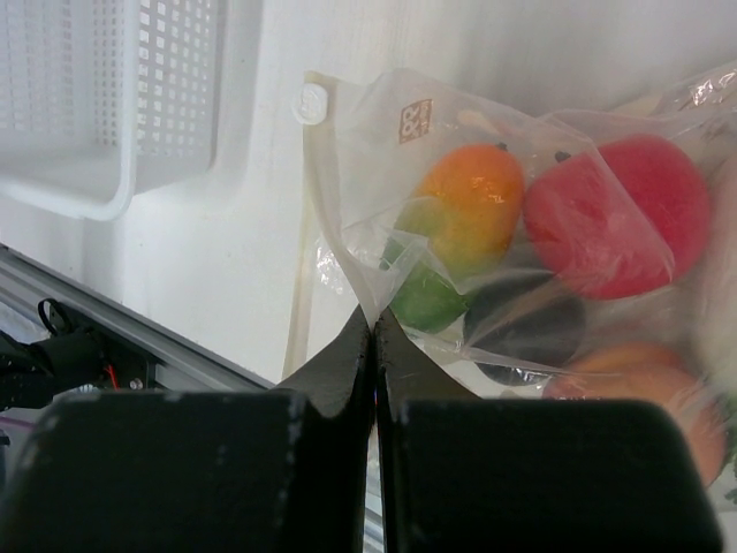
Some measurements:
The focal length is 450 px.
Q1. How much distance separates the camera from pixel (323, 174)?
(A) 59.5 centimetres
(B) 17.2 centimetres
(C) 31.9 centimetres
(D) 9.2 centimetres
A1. C

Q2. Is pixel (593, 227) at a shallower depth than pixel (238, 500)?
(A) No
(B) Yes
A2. A

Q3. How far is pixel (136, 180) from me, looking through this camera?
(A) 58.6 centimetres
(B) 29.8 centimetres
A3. B

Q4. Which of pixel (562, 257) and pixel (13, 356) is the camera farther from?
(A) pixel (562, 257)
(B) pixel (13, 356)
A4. B

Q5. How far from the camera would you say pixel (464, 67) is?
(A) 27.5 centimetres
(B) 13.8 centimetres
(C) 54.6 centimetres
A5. A

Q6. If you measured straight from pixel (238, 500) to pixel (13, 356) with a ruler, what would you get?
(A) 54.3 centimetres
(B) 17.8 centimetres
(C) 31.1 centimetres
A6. A

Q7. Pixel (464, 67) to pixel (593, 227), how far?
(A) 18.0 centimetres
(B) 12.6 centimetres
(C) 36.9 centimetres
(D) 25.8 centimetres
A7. B

